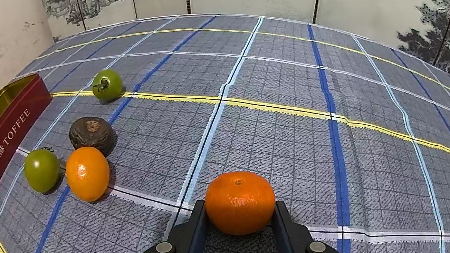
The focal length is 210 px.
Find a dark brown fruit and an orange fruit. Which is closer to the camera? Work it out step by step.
Dark brown fruit: at (91, 132), depth: about 14.2 cm
Orange fruit: at (239, 199), depth: about 10.3 cm
Depths: 10.3 < 14.2
Answer: orange fruit
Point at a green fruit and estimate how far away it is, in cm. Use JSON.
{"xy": [106, 84], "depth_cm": 18.6}
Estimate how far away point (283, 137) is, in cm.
16.9
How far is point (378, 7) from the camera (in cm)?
47.8
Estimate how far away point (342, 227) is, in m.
0.12
